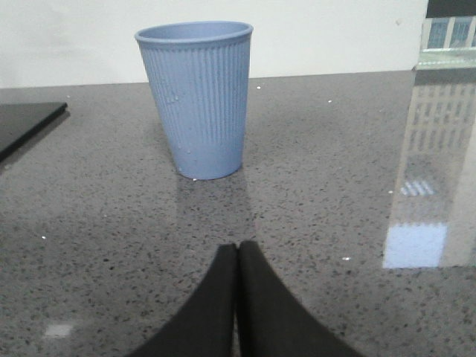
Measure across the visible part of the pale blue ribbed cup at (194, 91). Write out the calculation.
Real size ≈ 12.3 cm
Edge pixels: (194, 22), (194, 178)
Apparent size = 178 − 22 = 156 px
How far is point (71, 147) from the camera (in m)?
0.359
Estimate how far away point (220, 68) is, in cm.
23.5
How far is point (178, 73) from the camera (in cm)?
23.3
